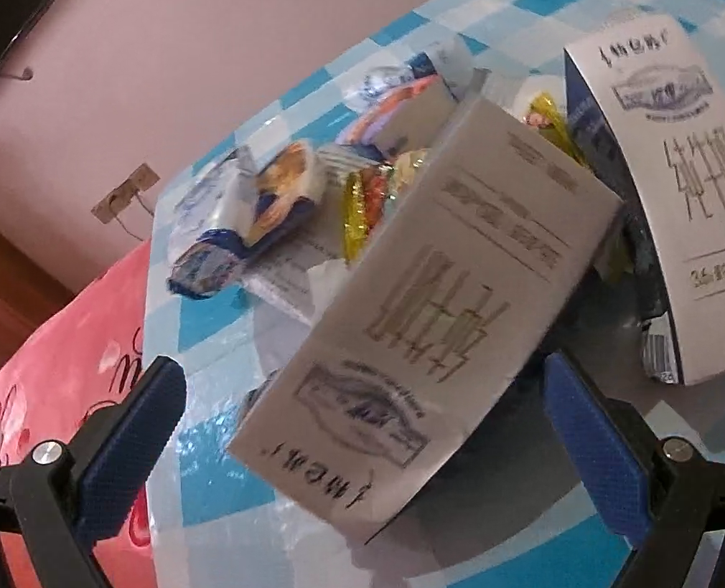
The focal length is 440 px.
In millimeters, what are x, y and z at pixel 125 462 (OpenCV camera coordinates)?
(-49, 37, 78)

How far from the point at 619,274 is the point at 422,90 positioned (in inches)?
5.65

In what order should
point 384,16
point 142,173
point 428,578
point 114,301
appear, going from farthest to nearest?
point 142,173, point 384,16, point 114,301, point 428,578

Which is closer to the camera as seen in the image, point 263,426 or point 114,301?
point 263,426

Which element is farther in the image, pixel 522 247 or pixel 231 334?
pixel 231 334

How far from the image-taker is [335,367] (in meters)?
0.12

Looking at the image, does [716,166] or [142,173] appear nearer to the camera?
[716,166]

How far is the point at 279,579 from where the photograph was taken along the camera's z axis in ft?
0.48

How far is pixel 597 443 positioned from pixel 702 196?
0.08 meters

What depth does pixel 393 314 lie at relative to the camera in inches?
4.47

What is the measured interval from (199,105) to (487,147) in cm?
146.9

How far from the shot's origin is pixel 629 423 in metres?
0.08

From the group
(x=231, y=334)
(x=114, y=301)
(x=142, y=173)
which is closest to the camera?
(x=231, y=334)

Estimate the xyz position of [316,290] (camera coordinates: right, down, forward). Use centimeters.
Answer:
(-1.9, -0.2, 18.1)

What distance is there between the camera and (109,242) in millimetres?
1645

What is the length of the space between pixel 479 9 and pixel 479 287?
0.34 meters

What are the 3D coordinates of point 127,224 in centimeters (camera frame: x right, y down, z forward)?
(-96.1, -26.1, 160.2)

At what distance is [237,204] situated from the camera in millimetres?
174

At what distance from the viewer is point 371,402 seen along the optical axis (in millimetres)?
115

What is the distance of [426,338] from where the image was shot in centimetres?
11.3

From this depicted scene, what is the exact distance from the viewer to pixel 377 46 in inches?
14.74

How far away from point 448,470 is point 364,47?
1.282 feet

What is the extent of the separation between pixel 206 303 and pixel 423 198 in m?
0.20
